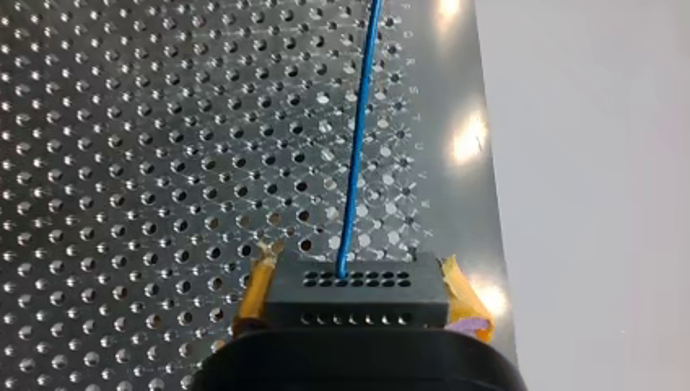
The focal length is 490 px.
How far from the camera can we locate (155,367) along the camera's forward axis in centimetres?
31.2

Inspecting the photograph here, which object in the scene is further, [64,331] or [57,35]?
[57,35]

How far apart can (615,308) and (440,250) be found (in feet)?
0.428

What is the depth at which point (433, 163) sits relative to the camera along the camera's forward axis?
33.4 centimetres

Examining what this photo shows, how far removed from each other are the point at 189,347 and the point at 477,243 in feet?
0.658

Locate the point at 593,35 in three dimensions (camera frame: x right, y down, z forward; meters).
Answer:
(0.178, -0.126, 0.355)

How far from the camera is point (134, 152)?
32.9 cm

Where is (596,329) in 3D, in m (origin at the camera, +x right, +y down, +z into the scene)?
(0.171, 0.083, 0.338)

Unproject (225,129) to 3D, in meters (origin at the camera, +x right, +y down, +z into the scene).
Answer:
(-0.082, -0.054, 0.331)

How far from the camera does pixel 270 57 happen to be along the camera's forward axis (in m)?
0.338

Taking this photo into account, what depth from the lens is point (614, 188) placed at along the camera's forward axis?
345 mm

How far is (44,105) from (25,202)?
0.066 meters

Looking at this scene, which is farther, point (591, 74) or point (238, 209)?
point (591, 74)

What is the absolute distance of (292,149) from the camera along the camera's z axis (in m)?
0.331

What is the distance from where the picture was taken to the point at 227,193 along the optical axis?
32.6 cm

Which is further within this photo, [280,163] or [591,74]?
[591,74]

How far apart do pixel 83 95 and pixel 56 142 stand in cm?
3.6

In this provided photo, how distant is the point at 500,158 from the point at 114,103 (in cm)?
26.5

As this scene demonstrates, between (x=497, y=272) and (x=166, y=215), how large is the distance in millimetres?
222

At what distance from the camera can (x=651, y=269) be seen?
0.342 meters

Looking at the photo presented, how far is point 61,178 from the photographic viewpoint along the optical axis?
0.324 m
